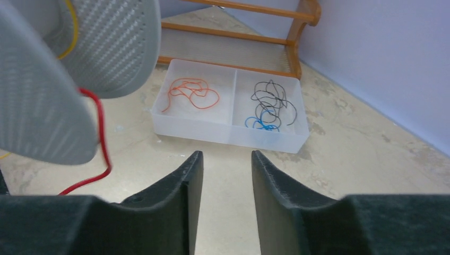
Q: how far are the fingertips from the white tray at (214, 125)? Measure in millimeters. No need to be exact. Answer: 262
